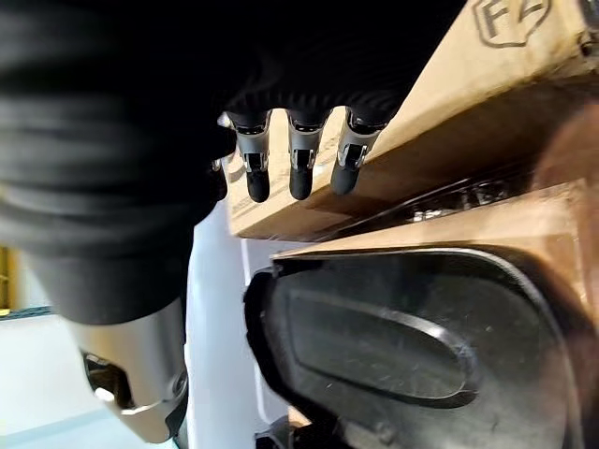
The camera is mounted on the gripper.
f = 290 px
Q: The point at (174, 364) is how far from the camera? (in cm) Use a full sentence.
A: The camera is separated from the point at (174, 364) by 7.6 cm.
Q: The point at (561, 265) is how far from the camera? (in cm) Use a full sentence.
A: The camera is separated from the point at (561, 265) by 12.2 cm.
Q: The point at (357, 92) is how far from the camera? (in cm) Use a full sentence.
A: The camera is separated from the point at (357, 92) by 7.3 cm.
